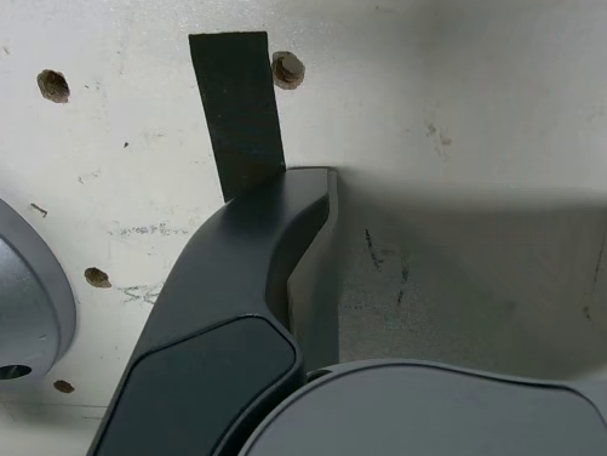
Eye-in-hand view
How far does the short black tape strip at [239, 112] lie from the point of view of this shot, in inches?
about 4.9 inches
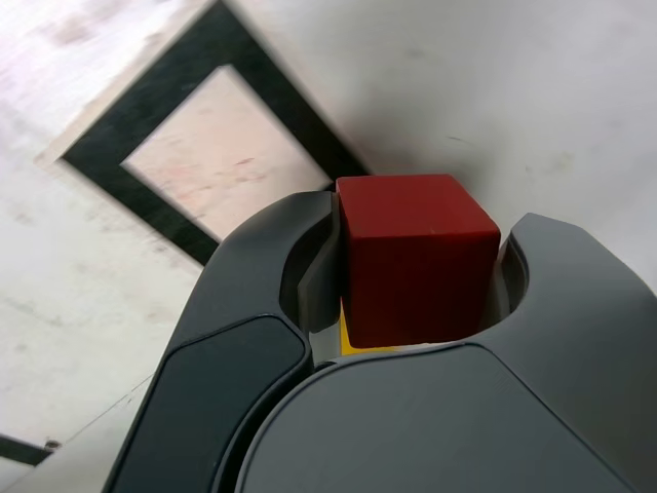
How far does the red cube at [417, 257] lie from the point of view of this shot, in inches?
about 4.0 inches
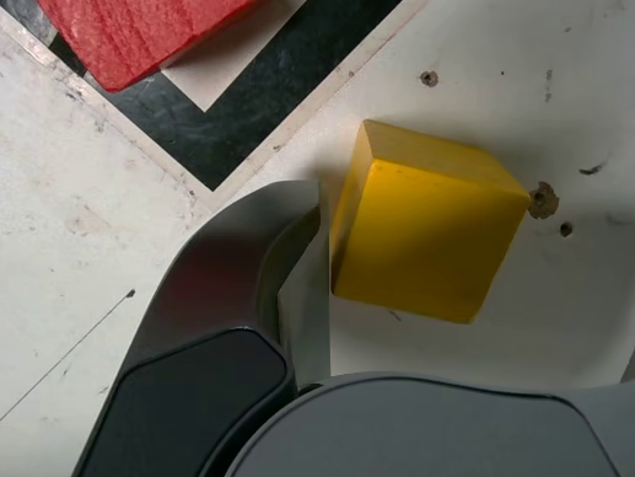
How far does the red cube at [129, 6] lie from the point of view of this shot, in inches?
about 4.0 inches
